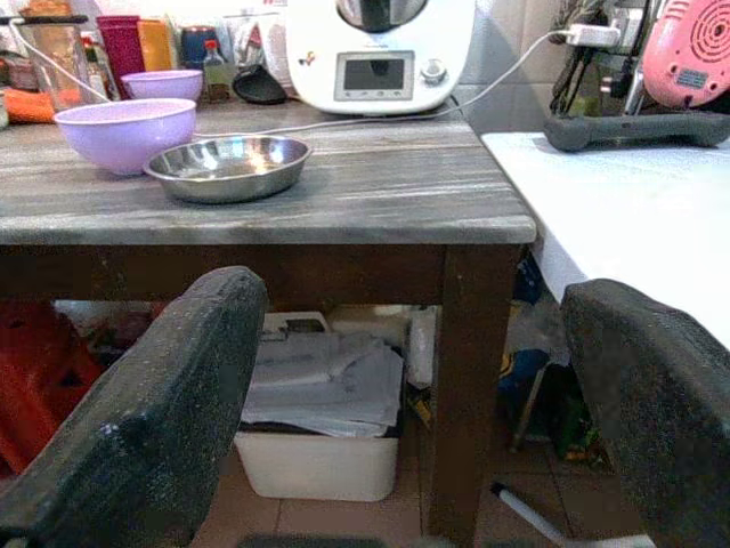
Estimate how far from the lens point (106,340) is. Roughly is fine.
about 43 inches

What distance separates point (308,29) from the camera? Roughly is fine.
about 30 inches

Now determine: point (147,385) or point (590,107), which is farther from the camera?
point (590,107)

